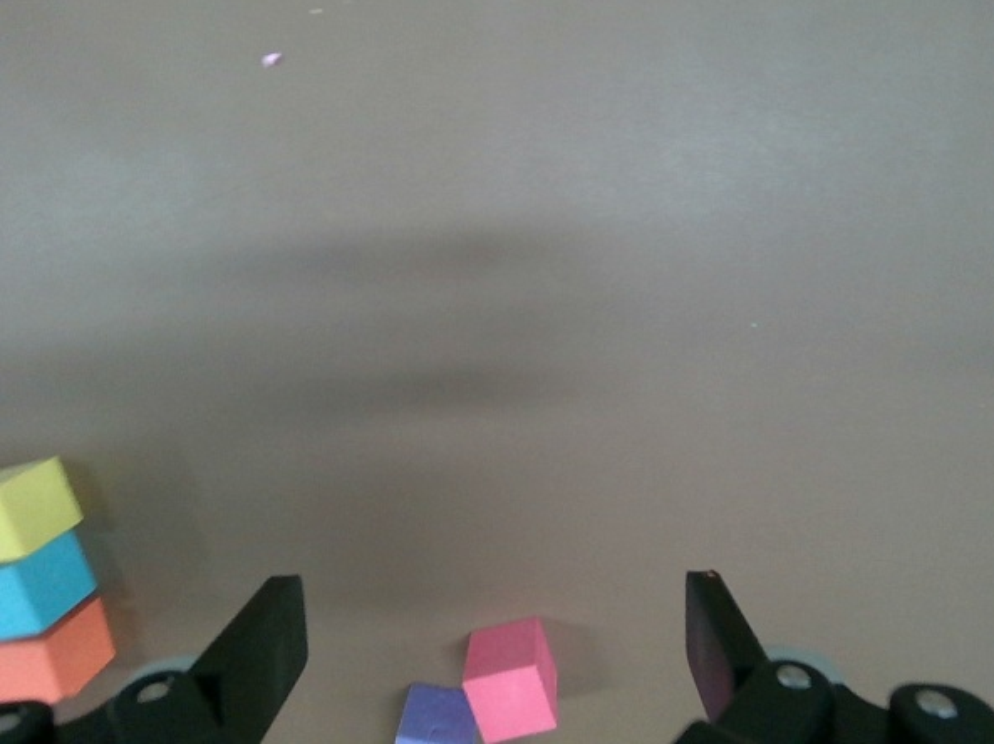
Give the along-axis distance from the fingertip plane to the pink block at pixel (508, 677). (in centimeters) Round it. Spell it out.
thirty centimetres
